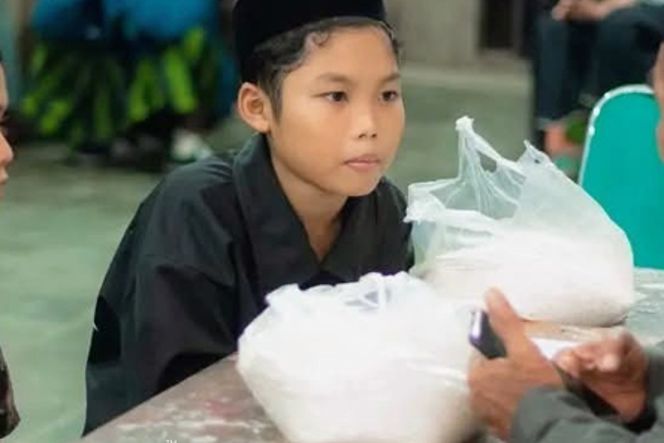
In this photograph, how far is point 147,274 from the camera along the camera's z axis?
6.75 feet

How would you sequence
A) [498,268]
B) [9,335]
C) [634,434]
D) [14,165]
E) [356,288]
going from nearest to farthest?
[634,434] < [356,288] < [498,268] < [9,335] < [14,165]

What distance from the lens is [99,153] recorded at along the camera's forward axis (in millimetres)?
6609

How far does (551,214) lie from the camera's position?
79.0 inches

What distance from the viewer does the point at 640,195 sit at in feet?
9.59

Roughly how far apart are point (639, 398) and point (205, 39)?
16.3 ft

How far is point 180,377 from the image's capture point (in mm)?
2010

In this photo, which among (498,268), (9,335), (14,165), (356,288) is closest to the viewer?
(356,288)

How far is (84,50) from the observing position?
638cm

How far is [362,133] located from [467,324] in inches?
21.3

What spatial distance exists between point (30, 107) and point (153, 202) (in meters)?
4.44

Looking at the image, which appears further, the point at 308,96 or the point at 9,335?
the point at 9,335

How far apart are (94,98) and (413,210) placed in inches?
178

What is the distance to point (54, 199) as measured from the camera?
5.87 m

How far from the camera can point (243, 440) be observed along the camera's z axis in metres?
1.64

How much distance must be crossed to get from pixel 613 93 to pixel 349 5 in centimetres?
90

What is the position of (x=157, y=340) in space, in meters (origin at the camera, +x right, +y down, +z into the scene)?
(-0.22, 0.15, 2.01)

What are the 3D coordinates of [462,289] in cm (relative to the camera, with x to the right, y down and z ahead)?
(16, 8, 200)

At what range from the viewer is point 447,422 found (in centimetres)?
159

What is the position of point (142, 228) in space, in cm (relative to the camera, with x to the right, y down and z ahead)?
(-26, 1, 223)

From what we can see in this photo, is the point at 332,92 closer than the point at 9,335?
Yes

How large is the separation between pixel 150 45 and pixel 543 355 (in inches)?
193

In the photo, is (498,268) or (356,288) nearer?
(356,288)
